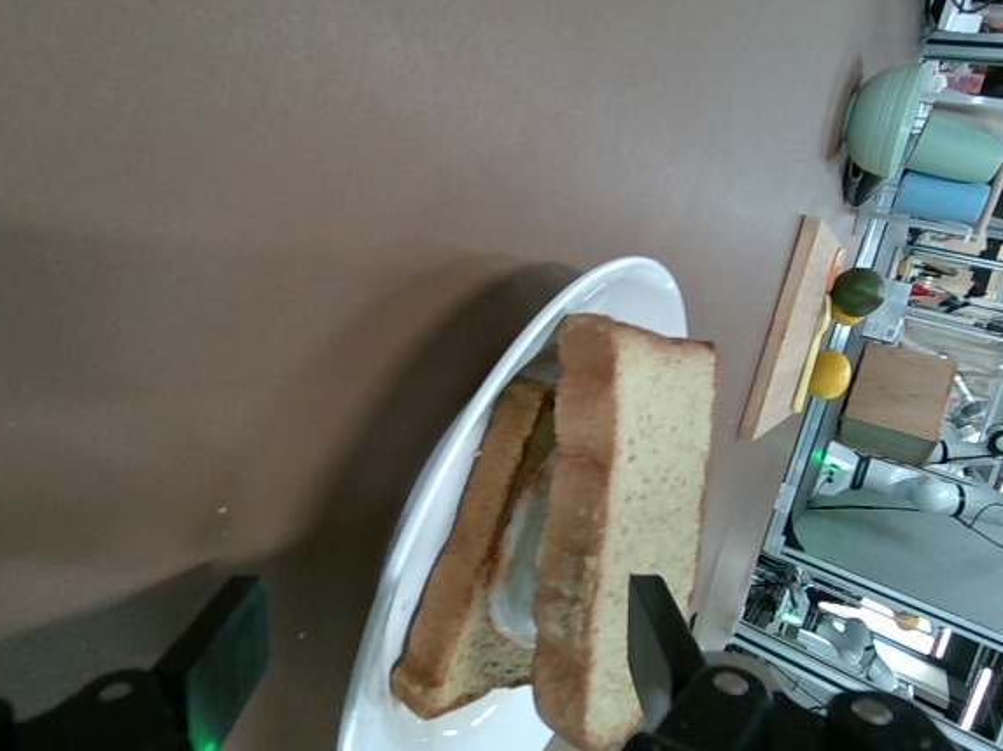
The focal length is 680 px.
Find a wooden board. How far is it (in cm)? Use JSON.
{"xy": [797, 312], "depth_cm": 72.0}
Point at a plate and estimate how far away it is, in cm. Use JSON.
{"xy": [634, 291], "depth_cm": 24.6}
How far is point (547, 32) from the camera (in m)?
0.201
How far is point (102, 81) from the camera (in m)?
0.104
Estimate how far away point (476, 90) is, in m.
0.182
